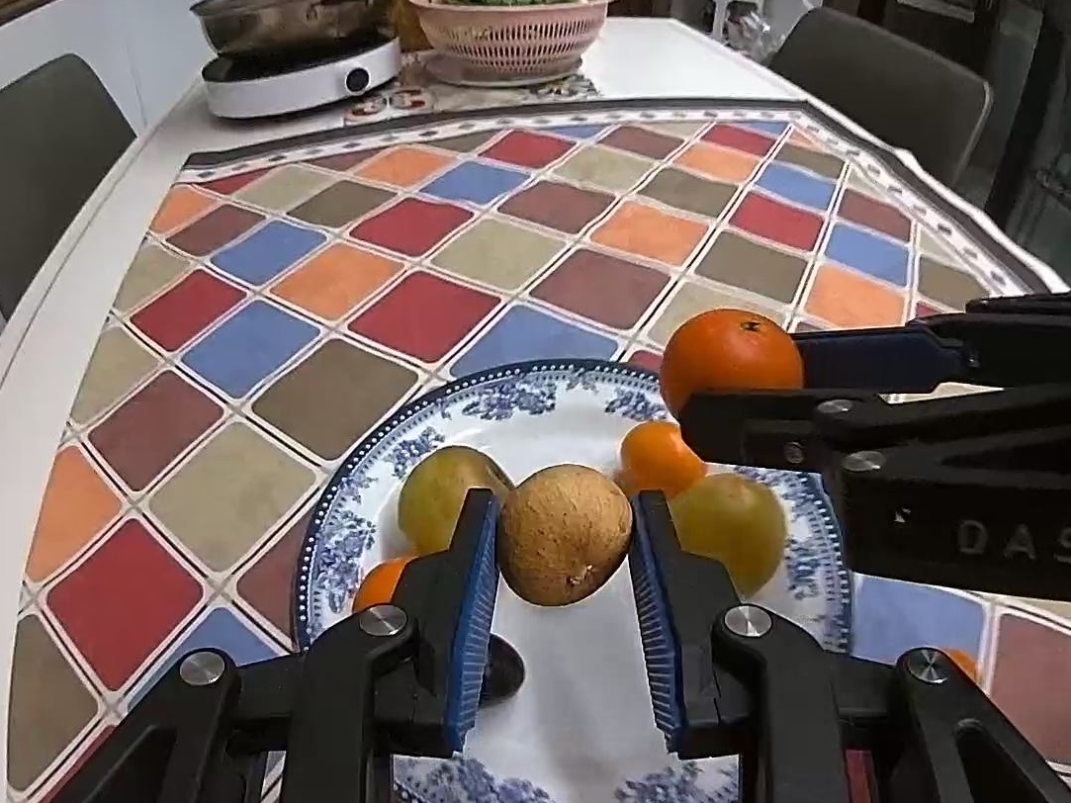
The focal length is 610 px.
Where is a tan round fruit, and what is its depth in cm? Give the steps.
Location: (568, 518)
Opposite edges: (552, 606), (574, 465)
Size in the image = sqrt((574 - 552)^2 + (606 - 465)^2) = 143 px
Real size ≈ 2.7 cm
Depth = focal length * real size / size in the image = 610 * 2.7 / 143 = 11.5 cm
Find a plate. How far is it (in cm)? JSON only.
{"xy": [568, 768], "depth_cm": 16.8}
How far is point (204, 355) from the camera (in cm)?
31.7
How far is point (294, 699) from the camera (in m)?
0.064
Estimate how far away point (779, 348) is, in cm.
14.8
